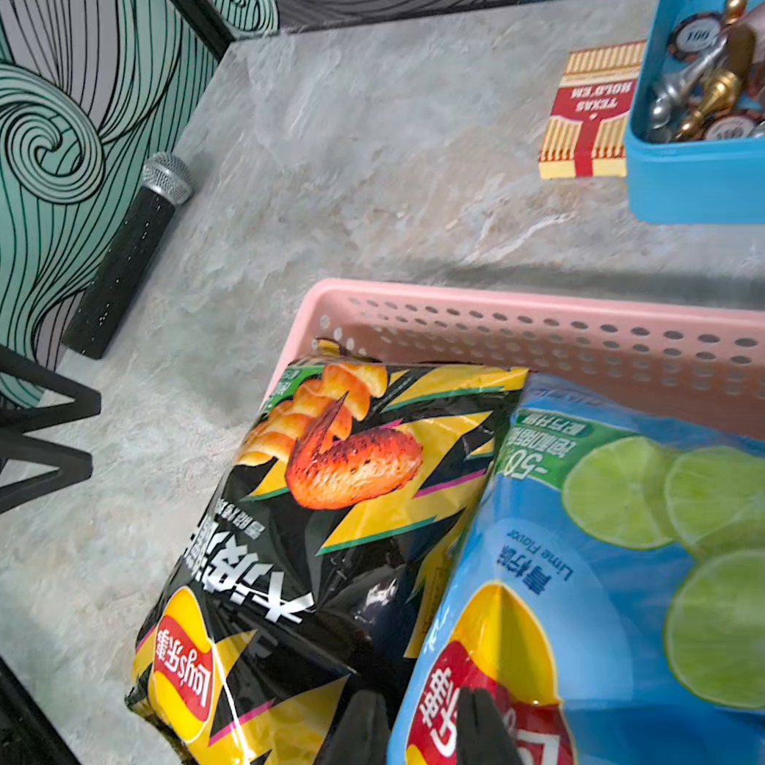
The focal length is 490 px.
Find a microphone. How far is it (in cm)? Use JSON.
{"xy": [131, 259], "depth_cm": 54.9}
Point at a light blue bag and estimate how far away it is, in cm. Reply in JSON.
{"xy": [684, 610], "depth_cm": 13.4}
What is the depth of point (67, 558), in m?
0.478
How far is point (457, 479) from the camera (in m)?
0.196
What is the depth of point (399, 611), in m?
0.192
